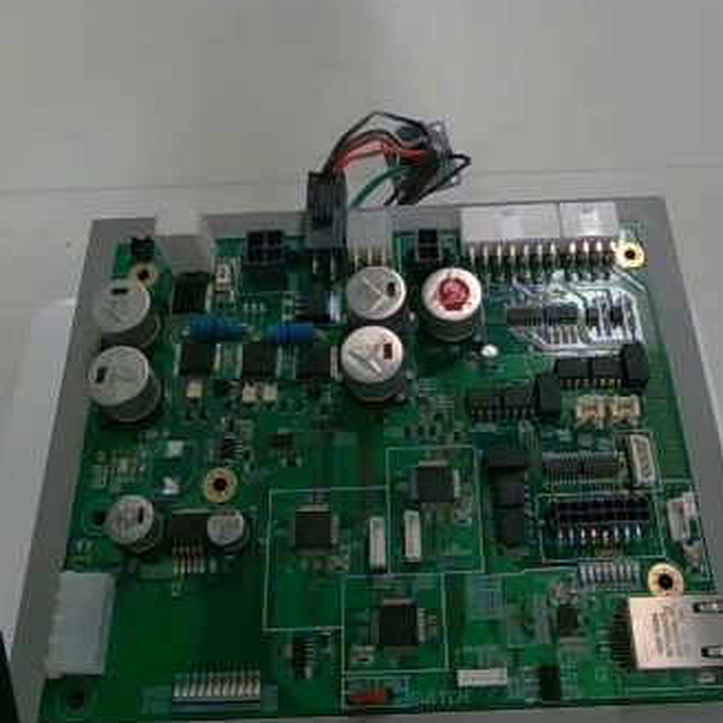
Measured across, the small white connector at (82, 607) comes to 13 mm.
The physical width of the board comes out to 171 mm.
